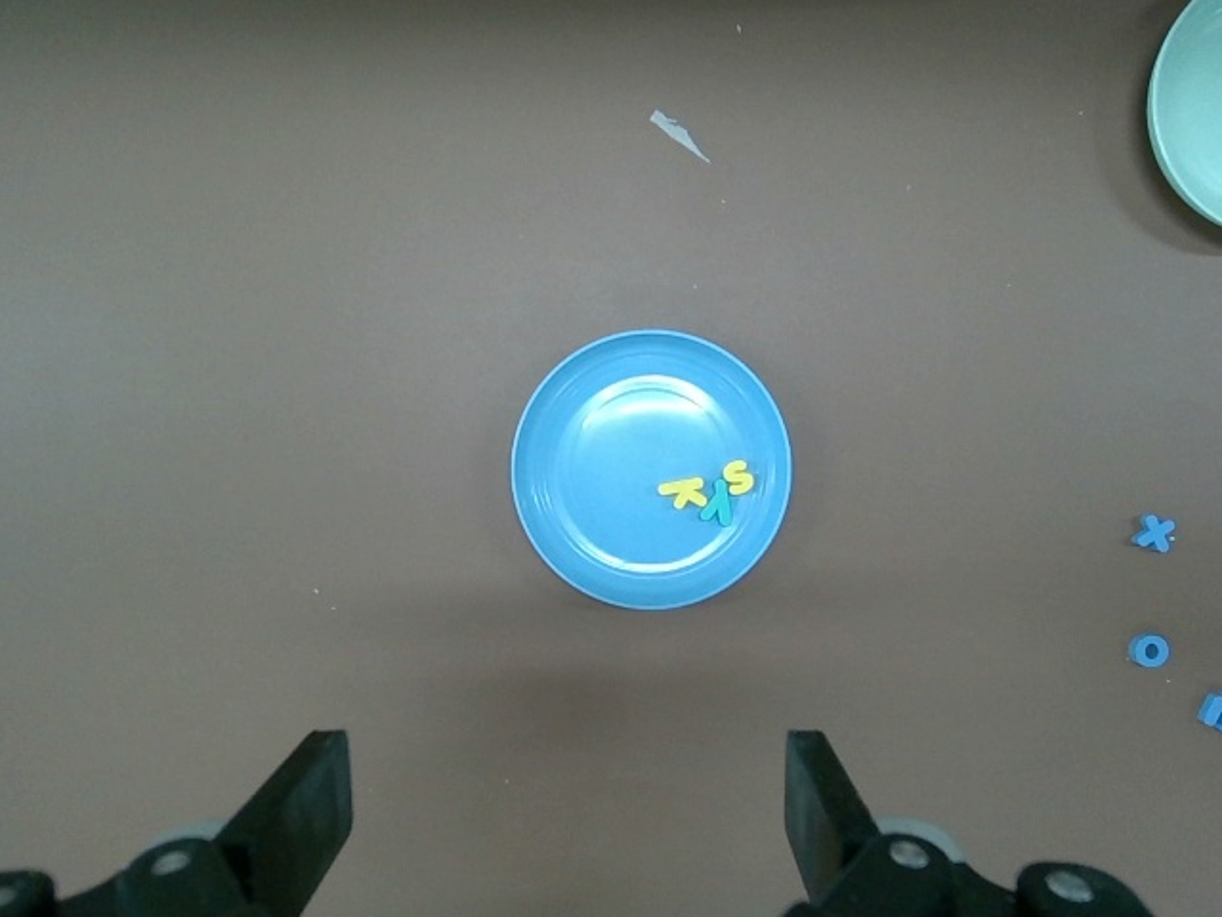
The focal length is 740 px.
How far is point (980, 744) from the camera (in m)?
0.555
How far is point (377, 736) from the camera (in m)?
0.553
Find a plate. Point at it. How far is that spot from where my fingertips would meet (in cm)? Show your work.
Where the fingertips would meet: pixel (570, 746), depth ≈ 16.4 cm
Plate: pixel (602, 480), depth ≈ 54.1 cm
Ahead = object depth - fingertip depth = 54.1 - 16.4 = 37.7 cm
Right of the fingertips ≈ 0.0 cm
Down from the fingertips ≈ -5.2 cm
Distance = sqrt(ahead^2 + right^2 + down^2) = sqrt(37.7^2 + 0.0^2 + (-5.2)^2) = 38.1 cm
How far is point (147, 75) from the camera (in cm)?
53.6
